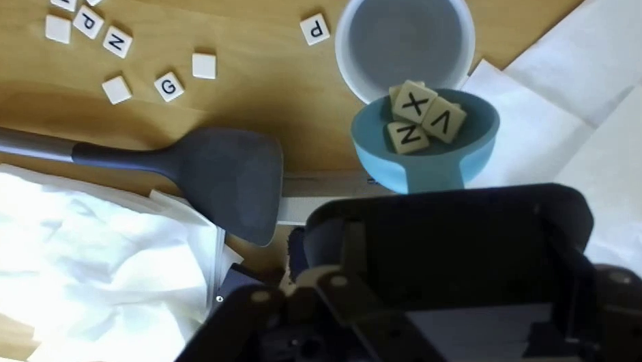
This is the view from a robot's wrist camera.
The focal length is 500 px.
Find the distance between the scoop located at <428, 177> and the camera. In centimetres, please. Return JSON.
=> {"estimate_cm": 20.0}
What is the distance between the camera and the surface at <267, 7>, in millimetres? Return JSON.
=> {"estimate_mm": 393}
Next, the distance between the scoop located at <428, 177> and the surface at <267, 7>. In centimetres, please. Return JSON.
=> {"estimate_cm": 24.9}
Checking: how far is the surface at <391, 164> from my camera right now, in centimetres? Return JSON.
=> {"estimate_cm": 20.8}
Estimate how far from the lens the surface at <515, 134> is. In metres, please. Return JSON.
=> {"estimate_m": 0.393}
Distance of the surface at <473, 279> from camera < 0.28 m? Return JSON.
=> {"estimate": true}
